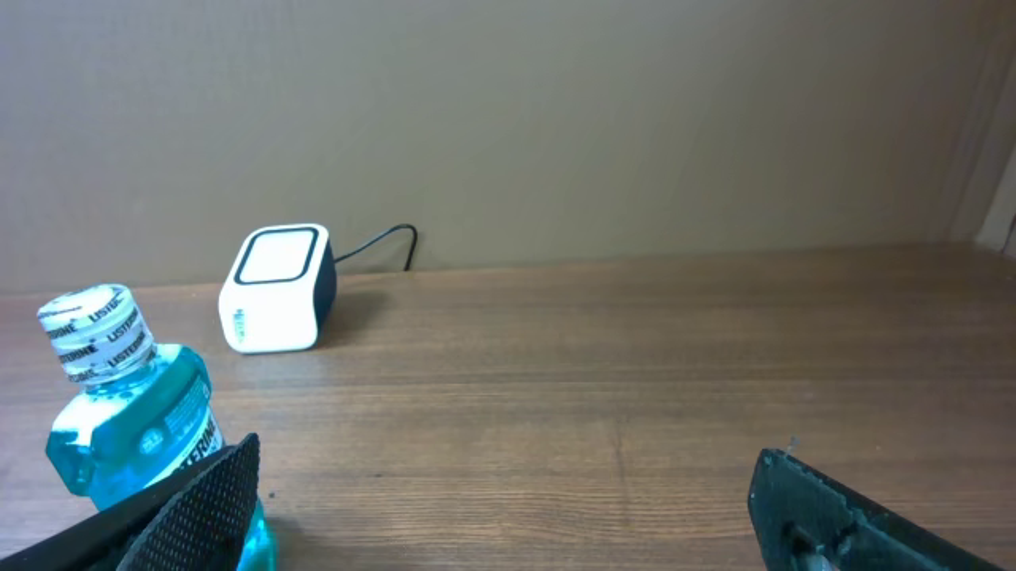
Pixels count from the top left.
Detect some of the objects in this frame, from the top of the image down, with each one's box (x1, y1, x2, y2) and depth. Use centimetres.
- white cube device: [219, 224, 337, 354]; 47.0 cm
- blue mouthwash bottle: [38, 284, 276, 569]; 19.9 cm

